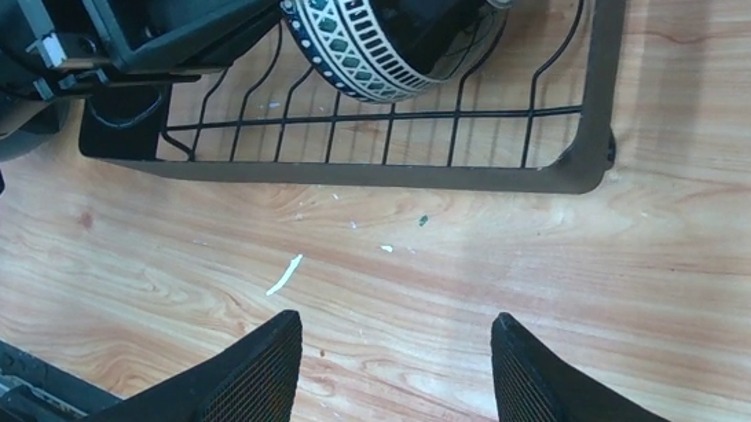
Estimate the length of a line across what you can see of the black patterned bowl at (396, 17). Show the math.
True span ≈ 8.3 cm
Edges: (285, 11), (505, 11)
Apparent span = 505 − 285 = 220 px
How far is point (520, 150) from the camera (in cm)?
28.0
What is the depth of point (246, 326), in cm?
35.9
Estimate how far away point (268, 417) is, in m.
0.115
